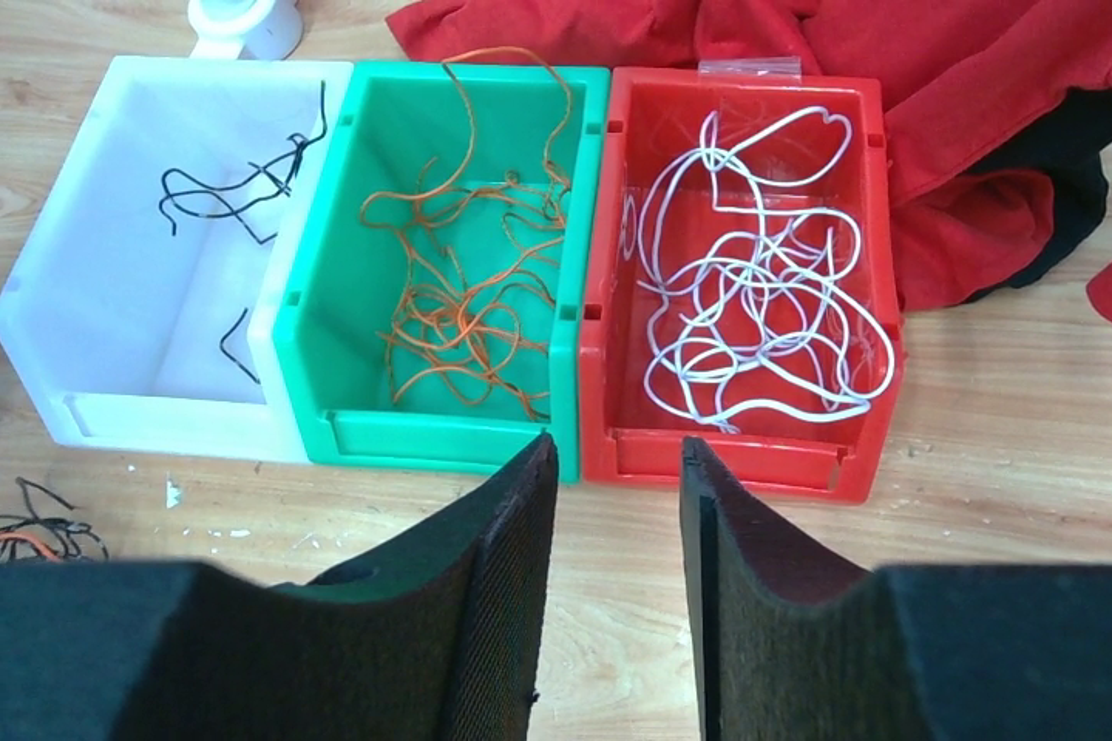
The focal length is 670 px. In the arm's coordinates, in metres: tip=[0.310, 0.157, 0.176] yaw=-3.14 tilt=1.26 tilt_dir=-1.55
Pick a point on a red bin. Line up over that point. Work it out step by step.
Red bin: pixel (796, 459)
Going straight down, the gripper lands at: (653, 550)
Gap right in the picture ≈ 0.060 m
Gap up in the picture ≈ 0.030 m
Picture right, in the arm's axes = (cos(yaw), sin(yaw)) = (cos(-3.14), sin(-3.14)) = (-1.000, -0.002)
Picture up, in the arm's axes = (-sin(yaw), cos(yaw)) = (0.002, -1.000)
Move = gap right × picture right + gap up × picture up = 0.060 × (-1.000, -0.002) + 0.030 × (0.002, -1.000) = (-0.060, -0.030) m
Target = tip + move = (0.310, 0.157) + (-0.060, -0.030) = (0.250, 0.127) m
Length of the move = √((-0.060)² + (-0.030)²) = 0.067 m
Lined up to begin with (within 0.02 m)? 0.067 ≥ 0.02, so no
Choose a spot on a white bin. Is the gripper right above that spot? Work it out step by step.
White bin: pixel (122, 300)
Going straight down, the gripper lands at: (653, 550)
Gap right in the picture ≈ -0.255 m
Gap up in the picture ≈ 0.111 m
Picture right, in the arm's axes = (cos(yaw), sin(yaw)) = (cos(-3.14), sin(-3.14)) = (-1.000, -0.002)
Picture up, in the arm's axes = (-sin(yaw), cos(yaw)) = (0.002, -1.000)
Move = gap right × picture right + gap up × picture up = -0.255 × (-1.000, -0.002) + 0.111 × (0.002, -1.000) = (0.255, -0.110) m
Target = tip + move = (0.310, 0.157) + (0.255, -0.110) = (0.565, 0.047) m
Length of the move = √(0.255² + (-0.110)²) = 0.278 m
Lined up (within 0.02 m)? 0.278 ≥ 0.02, so no
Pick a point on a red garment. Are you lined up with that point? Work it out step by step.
Red garment: pixel (978, 62)
Going straight down, the gripper lands at: (653, 550)
Gap right in the picture ≈ 0.114 m
Gap up in the picture ≈ 0.138 m
Picture right, in the arm's axes = (cos(yaw), sin(yaw)) = (cos(-3.14), sin(-3.14)) = (-1.000, -0.002)
Picture up, in the arm's axes = (-sin(yaw), cos(yaw)) = (0.002, -1.000)
Move = gap right × picture right + gap up × picture up = 0.114 × (-1.000, -0.002) + 0.138 × (0.002, -1.000) = (-0.114, -0.138) m
Target = tip + move = (0.310, 0.157) + (-0.114, -0.138) = (0.196, 0.019) m
Length of the move = √((-0.114)² + (-0.138)²) = 0.179 m
Lined up (within 0.02 m)? 0.179 ≥ 0.02, so no
